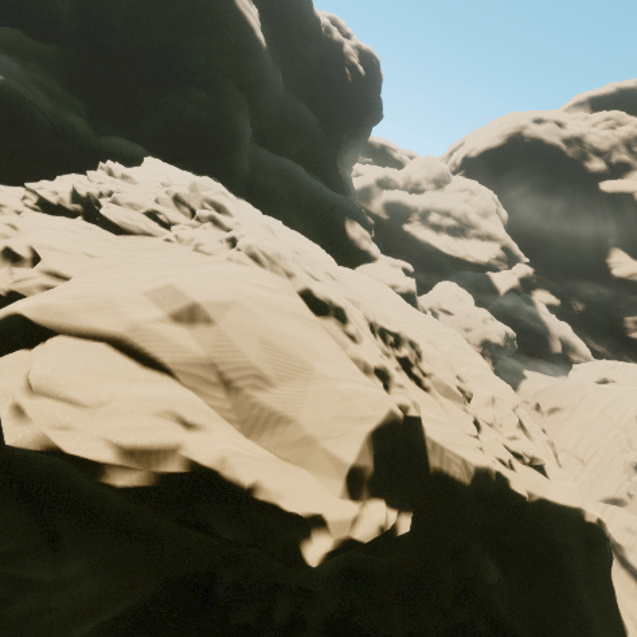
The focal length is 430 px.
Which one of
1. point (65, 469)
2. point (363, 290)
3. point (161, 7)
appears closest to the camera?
point (65, 469)

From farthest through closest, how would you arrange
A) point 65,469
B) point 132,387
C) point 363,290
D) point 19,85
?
point 19,85, point 363,290, point 65,469, point 132,387

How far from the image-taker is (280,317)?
10.9 metres

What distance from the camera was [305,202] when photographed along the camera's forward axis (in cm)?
4351

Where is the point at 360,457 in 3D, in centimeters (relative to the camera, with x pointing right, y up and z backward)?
(93, -301, -896)

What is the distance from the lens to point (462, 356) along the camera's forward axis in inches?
854

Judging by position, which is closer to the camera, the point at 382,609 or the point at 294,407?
the point at 294,407

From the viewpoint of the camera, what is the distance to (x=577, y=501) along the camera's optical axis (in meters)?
16.3

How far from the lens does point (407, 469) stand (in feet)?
35.1

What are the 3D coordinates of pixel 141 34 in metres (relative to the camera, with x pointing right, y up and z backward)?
(-12.71, 20.68, -35.14)

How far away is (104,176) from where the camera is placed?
2181 cm

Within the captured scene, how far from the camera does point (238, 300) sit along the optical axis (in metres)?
10.3

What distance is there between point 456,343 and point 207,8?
32.3 meters

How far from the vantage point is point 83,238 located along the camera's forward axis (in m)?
14.3

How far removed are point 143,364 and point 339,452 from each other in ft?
13.4

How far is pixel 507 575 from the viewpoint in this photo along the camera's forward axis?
14150mm

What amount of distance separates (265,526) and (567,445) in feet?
125

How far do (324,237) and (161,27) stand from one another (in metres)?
19.7

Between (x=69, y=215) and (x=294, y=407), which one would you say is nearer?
(x=294, y=407)

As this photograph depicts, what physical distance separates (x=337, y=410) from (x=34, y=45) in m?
35.2

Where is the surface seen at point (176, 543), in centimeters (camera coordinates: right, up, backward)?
(-256, -414, -784)

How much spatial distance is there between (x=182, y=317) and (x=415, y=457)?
6.82m

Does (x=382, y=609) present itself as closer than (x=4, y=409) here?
No
